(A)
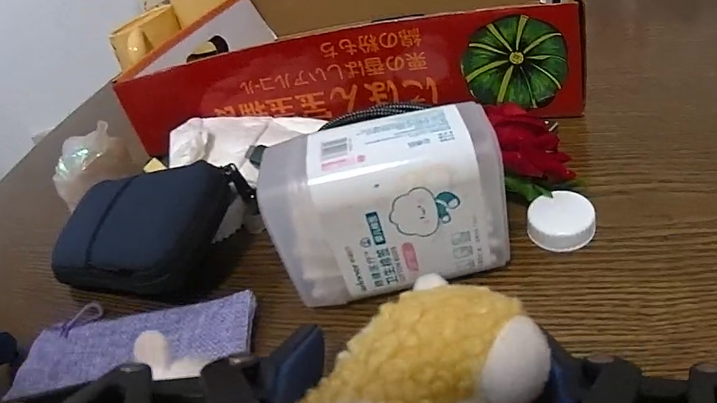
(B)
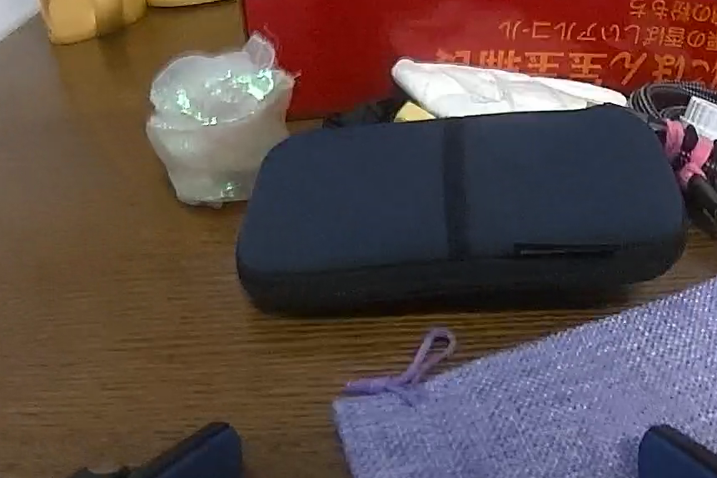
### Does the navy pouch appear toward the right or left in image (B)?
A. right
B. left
A

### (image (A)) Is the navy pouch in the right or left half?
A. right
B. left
B

